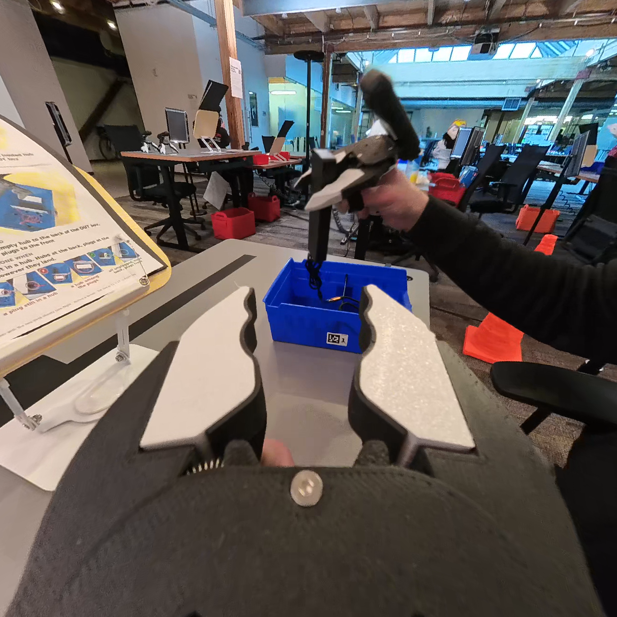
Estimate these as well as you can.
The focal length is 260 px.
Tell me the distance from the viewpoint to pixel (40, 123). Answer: 4931 millimeters.
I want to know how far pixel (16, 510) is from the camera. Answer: 290 millimeters.
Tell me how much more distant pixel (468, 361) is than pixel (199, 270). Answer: 685 millimeters.
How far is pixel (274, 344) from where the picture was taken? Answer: 530 millimeters.
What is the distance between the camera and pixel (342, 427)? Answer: 384 millimeters.
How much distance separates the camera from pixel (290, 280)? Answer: 635 millimeters.
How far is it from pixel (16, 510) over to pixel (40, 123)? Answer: 7642 millimeters.
